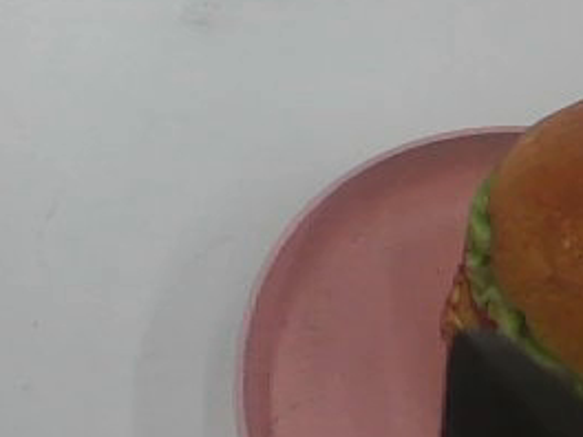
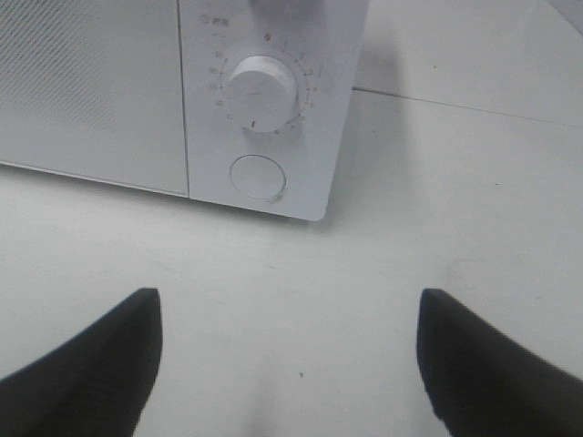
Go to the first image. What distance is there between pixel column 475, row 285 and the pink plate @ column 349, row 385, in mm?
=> 71 mm
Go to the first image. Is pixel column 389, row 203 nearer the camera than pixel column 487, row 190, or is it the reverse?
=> pixel column 487, row 190
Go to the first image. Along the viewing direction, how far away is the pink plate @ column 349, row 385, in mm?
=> 387 mm
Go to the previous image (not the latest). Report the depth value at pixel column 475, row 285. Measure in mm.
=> 337 mm
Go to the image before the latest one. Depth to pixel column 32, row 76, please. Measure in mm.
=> 471 mm
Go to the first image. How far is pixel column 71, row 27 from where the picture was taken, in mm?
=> 489 mm
